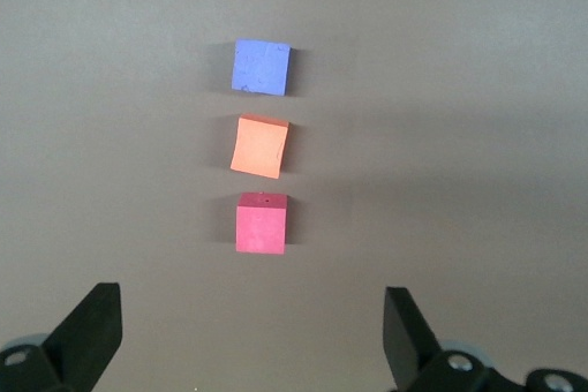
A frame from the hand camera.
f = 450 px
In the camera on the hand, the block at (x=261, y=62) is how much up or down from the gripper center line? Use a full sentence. In tool coordinates, the vertical delta from the gripper's pointing axis to the block at (x=261, y=62) is 12.3 cm up.
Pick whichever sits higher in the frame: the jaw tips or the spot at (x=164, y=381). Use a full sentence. The jaw tips are higher in the frame.
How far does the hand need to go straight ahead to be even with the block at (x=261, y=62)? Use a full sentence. The block at (x=261, y=62) lies ahead of the gripper tips, along the gripper axis, by 36.0 cm.
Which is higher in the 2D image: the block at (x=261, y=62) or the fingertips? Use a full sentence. In the 2D image, the block at (x=261, y=62) appears higher than the fingertips.
